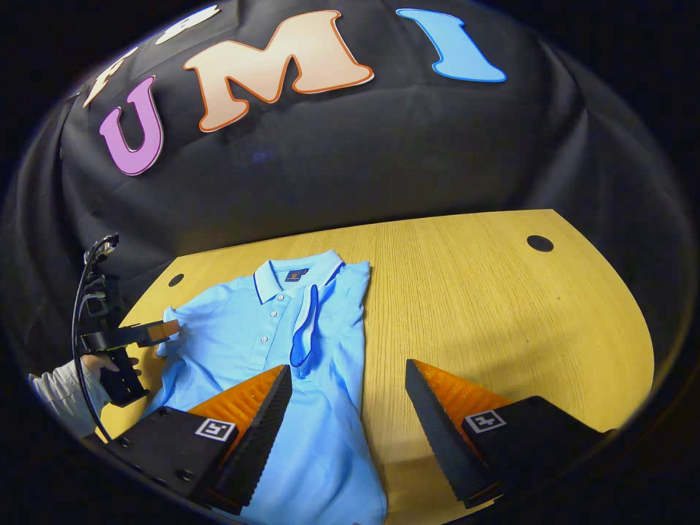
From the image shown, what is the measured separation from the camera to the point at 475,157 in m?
0.386

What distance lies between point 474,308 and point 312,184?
15.00 inches

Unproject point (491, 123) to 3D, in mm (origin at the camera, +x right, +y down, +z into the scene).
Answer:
(289, -322, 327)

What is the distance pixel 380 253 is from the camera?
1.350 ft

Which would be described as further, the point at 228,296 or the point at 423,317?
the point at 228,296

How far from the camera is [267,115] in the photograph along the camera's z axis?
1.091 ft

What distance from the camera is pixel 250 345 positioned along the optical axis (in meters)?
0.288

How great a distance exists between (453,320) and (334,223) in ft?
1.125

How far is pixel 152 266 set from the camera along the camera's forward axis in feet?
1.802

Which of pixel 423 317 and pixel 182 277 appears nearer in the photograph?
pixel 423 317

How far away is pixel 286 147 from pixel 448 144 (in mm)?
311

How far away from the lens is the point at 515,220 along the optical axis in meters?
0.406

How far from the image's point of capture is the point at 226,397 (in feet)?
0.288

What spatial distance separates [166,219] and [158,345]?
37.0 centimetres

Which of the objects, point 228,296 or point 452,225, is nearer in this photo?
point 228,296

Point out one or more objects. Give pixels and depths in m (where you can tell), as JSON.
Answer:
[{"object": "wooden table", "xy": [498, 305], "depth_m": 0.264}, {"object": "light blue polo shirt", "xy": [243, 343], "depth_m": 0.294}, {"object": "cable", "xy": [75, 322]}]

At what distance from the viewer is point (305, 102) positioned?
1.052 feet

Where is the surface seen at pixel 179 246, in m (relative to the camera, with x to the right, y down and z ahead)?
(-0.489, -0.057, 0.539)
